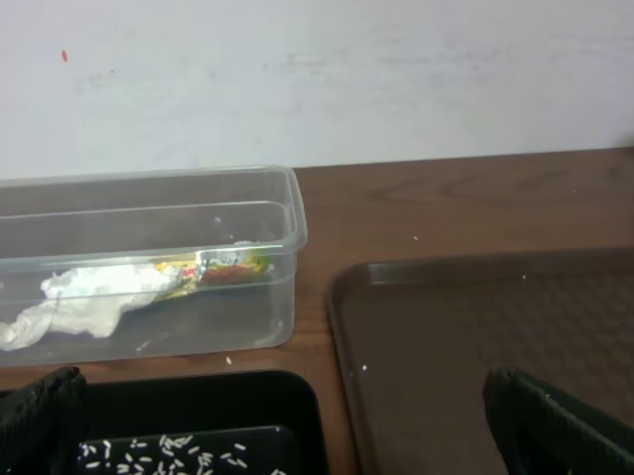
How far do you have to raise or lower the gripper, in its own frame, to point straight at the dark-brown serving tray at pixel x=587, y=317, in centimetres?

Down: 13.4 centimetres

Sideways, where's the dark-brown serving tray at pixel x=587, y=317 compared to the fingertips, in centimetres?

Right: 24.1 centimetres

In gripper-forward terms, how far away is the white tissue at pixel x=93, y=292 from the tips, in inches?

6.3 inches

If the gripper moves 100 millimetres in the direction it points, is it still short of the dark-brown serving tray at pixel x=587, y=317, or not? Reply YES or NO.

YES

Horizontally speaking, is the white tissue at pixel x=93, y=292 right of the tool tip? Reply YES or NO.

NO

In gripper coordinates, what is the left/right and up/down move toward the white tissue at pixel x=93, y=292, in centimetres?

Left: 12.3 centimetres, down: 8.0 centimetres

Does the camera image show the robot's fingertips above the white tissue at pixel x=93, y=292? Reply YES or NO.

NO

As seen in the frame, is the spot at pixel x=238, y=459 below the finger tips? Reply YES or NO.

YES

